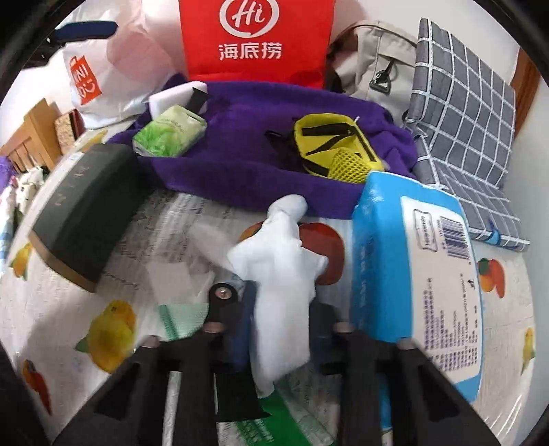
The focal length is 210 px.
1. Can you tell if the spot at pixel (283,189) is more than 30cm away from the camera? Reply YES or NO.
NO
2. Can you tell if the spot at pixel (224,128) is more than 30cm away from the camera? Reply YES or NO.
NO
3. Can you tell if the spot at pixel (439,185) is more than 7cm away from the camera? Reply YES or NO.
YES
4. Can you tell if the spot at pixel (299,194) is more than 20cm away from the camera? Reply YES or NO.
NO
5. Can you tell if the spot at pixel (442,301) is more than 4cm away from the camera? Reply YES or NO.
YES
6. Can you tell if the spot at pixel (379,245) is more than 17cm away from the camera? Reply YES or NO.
NO
